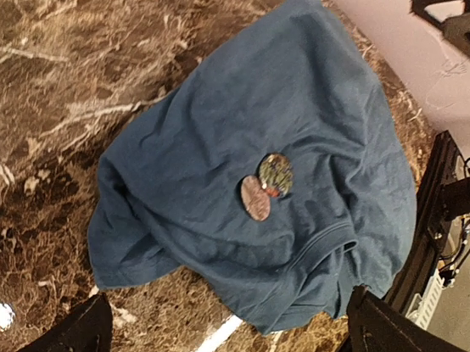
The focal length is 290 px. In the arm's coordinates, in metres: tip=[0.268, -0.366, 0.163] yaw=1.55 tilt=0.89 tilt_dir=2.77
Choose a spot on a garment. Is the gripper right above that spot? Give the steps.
Garment: at (288, 88)
Going straight down, the gripper lands at: (153, 293)
Offset right in the picture ≈ 0.095 m
Offset up in the picture ≈ 0.171 m
Picture right, in the arm's axes = (cos(yaw), sin(yaw)) = (cos(1.55), sin(1.55)) = (0.021, 1.000)
Picture up, in the arm's axes = (-sin(yaw), cos(yaw)) = (-1.000, 0.021)
Move = offset right · picture right + offset up · picture up = 0.095 · (0.021, 1.000) + 0.171 · (-1.000, 0.021) = (-0.169, 0.099) m
New position = tip + move = (0.268, -0.366) + (-0.169, 0.099) = (0.099, -0.267) m
Distance to move = √((-0.169)² + 0.099²) = 0.196 m
Lined up (within 0.02 m)? 0.196 ≥ 0.02, so no
